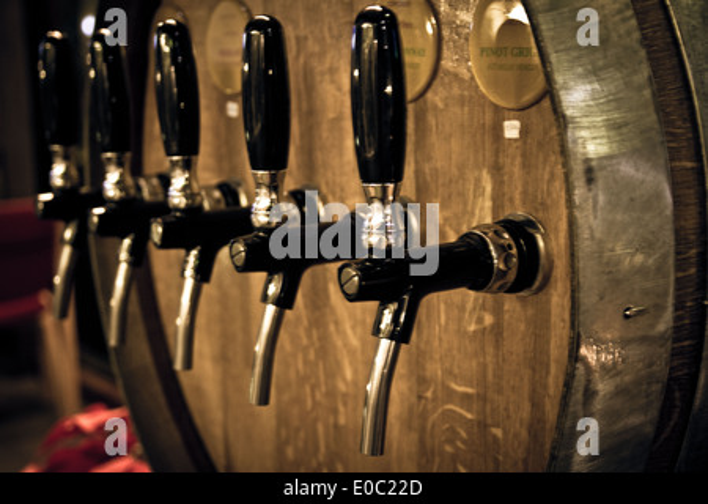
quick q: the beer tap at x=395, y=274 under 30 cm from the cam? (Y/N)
N
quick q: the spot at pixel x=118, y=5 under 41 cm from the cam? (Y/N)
N
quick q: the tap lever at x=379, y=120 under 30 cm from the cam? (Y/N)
N
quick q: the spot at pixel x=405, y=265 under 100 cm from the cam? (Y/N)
Y
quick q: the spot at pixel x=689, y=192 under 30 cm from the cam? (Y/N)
N
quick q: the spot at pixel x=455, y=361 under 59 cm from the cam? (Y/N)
N
